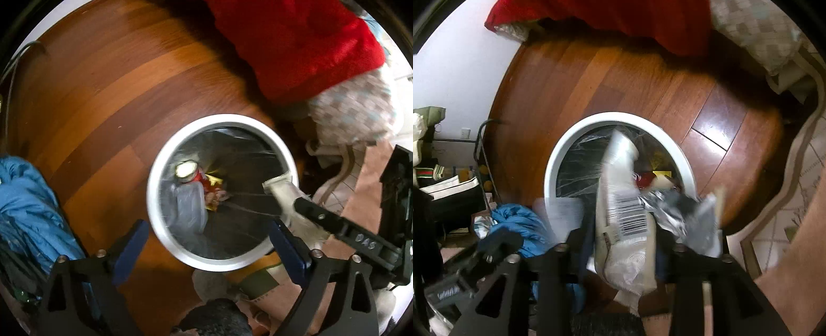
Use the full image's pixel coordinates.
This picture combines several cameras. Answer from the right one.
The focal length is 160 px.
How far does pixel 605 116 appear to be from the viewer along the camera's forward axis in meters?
0.22

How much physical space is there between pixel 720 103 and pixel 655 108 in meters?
0.20

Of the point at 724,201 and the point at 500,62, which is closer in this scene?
the point at 724,201

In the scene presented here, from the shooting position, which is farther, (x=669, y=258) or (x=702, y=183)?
(x=702, y=183)

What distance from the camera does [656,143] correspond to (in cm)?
19.7

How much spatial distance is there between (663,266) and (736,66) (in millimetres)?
567

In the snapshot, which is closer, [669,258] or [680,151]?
[669,258]

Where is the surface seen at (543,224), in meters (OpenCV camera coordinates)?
(-0.337, 0.246, 0.636)

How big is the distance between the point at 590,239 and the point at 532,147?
0.79m

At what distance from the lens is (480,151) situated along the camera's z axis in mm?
1051

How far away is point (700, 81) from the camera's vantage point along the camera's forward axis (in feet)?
1.31

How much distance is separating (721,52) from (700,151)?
0.36m

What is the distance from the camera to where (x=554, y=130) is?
0.67m

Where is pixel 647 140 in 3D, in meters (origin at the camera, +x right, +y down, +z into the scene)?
(0.037, -0.037, 0.214)

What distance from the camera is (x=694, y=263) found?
0.203ft

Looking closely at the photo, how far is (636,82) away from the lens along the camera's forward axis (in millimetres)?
497

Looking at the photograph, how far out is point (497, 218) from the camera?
22.62 inches
